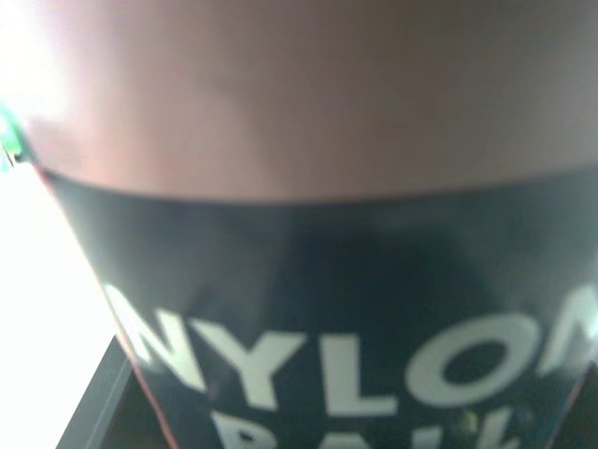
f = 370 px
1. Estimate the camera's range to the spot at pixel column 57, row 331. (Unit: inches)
8.8 inches
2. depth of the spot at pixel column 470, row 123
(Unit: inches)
1.9 inches
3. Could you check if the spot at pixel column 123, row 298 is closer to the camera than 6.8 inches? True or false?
true
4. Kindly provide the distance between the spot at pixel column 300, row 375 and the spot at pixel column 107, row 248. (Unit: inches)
1.7 inches
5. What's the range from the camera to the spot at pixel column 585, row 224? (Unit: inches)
2.2 inches
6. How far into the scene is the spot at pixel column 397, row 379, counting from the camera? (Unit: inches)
2.6 inches
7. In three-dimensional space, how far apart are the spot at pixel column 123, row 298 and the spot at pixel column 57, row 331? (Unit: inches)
7.7 inches
